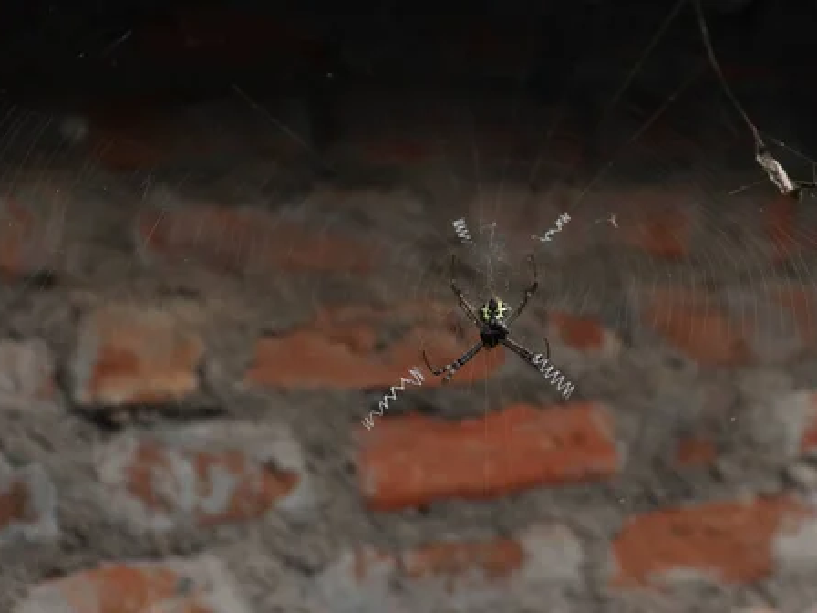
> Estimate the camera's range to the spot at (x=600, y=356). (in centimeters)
118.4 centimeters
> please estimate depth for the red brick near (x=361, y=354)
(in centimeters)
112.2 centimeters
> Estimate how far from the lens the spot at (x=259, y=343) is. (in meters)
1.094 meters
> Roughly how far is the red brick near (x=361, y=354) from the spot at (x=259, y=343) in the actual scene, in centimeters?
8.7 centimeters
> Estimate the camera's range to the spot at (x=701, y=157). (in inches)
46.5 inches
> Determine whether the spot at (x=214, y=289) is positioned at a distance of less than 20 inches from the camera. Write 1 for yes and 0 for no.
0
